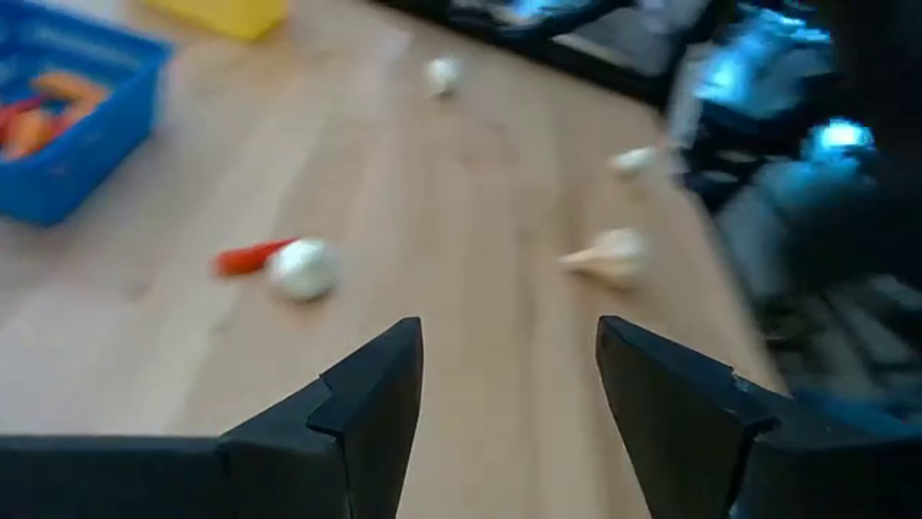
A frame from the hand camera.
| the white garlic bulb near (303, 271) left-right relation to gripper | left |
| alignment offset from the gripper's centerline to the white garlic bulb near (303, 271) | left: 10.8 centimetres, then down: 4.4 centimetres |
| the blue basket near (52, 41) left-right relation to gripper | left |
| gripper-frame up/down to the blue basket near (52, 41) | up: 9.2 centimetres |
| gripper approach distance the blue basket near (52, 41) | 25.7 centimetres |
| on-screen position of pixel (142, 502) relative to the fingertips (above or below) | below |
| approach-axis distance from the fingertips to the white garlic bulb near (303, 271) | 16.5 centimetres |
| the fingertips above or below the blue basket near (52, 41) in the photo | below |
